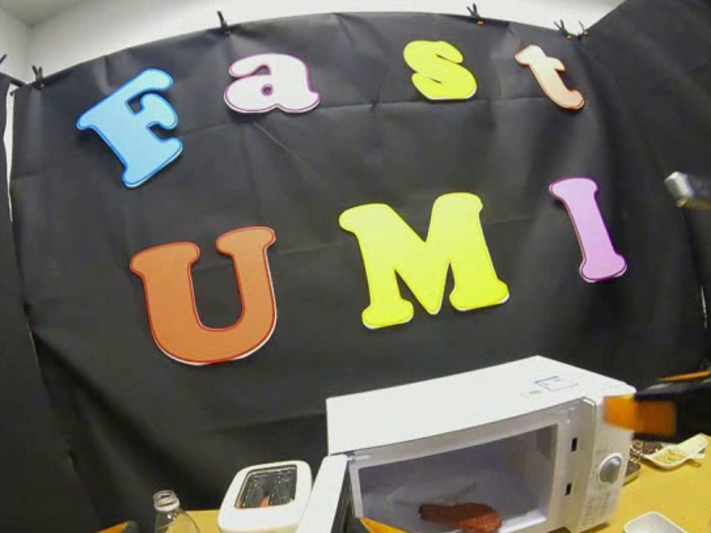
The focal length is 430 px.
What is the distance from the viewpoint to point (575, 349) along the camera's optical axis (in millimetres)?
904

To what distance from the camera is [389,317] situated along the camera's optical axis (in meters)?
0.87

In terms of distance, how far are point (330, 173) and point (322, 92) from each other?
252 millimetres

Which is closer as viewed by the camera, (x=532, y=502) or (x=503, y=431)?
(x=503, y=431)

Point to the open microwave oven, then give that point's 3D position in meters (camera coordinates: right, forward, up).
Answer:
(479, 441), at (0.149, 0.416, -0.209)

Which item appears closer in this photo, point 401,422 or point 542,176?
point 401,422

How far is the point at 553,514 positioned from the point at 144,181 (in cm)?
102.2

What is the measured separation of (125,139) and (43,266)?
1.260 ft

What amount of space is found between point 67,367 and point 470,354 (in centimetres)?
87.5

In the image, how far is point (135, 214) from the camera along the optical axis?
2.653 feet

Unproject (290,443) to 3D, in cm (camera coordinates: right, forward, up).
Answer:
(-12.1, 76.7, -40.3)

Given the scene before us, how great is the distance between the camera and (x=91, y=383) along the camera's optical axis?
2.305ft

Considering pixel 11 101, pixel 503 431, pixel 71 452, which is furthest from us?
pixel 11 101

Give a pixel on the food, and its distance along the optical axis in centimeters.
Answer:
(462, 516), 47.3 centimeters

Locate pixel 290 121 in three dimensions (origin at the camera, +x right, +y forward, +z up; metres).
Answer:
(-0.131, 0.918, 0.388)

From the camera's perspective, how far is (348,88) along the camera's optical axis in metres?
0.96

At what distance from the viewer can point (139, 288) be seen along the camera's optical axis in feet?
2.55

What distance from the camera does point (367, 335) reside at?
2.798 ft

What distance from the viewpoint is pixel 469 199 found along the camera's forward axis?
959 millimetres
